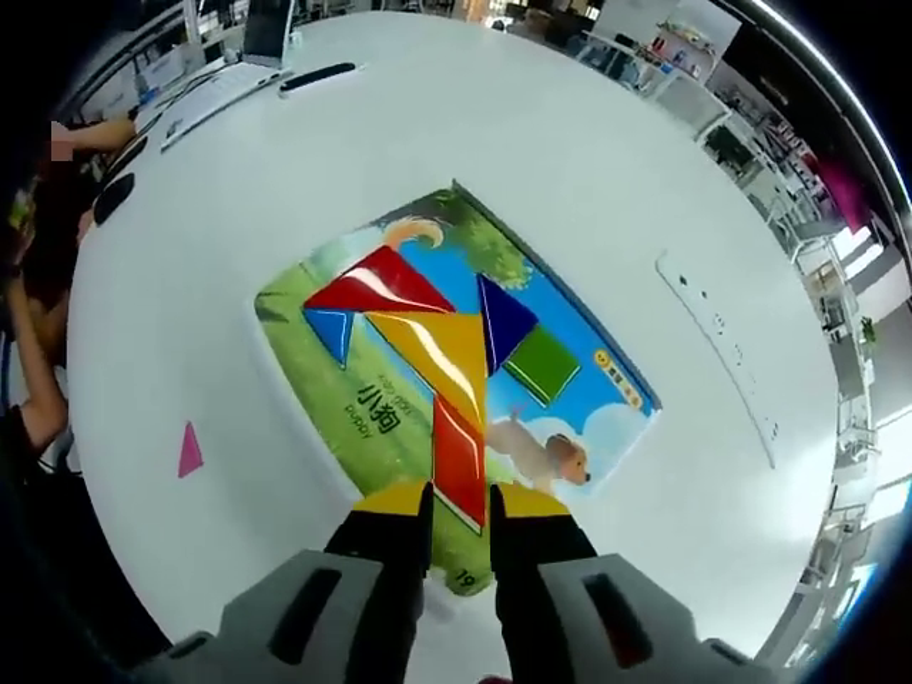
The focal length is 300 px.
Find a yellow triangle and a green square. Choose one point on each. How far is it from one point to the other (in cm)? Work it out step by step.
Yellow triangle: at (442, 345), depth ~ 14.9 cm
Green square: at (543, 364), depth ~ 15.2 cm
Offset in the image plane ~ 5.3 cm
Depth offset = 15.2 - 14.9 = 0.3 cm
Total distance = sqrt(offset in the image plane**2 + depth offset**2) = sqrt(5.3**2 + 0.3**2) = 5.3 cm
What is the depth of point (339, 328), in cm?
14.5
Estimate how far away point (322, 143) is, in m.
0.225
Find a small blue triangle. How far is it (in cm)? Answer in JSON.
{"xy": [510, 321], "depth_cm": 15.8}
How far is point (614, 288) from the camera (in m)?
0.209
